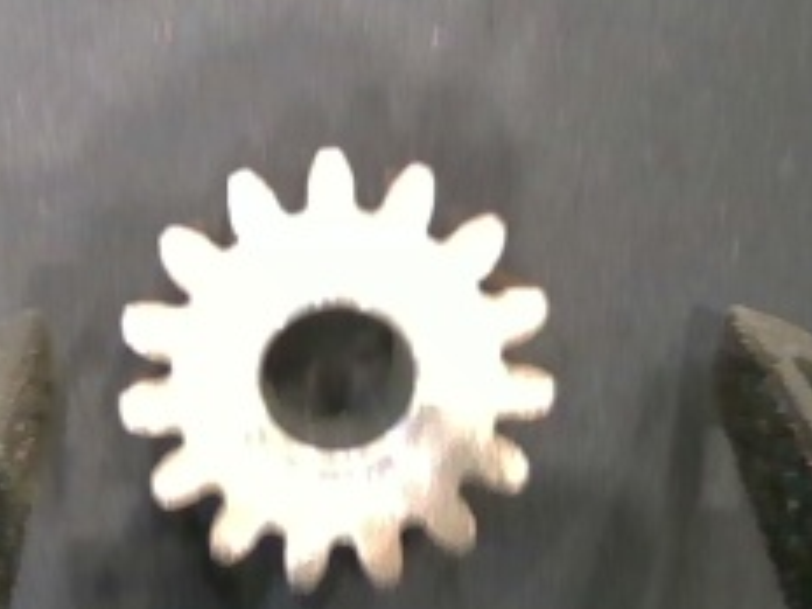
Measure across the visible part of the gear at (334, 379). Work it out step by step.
Real size ≈ 3.7 cm
Edge pixels: (325, 152), (342, 540)
Size in pixels = √((342 - 325)² + (540 - 152)²) = 388 px
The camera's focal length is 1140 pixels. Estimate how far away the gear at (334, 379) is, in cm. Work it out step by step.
Distance from the camera = focal length × real size / size in pixels = 1140 × 3.7 / 388 = 10.9 cm
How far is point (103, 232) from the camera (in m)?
0.13
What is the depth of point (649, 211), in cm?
12.9
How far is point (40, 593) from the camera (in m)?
0.14
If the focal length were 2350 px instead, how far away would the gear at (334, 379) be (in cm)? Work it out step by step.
Distance from the camera = focal length × real size / size in pixels = 2350 × 3.7 / 388 = 22.4 cm
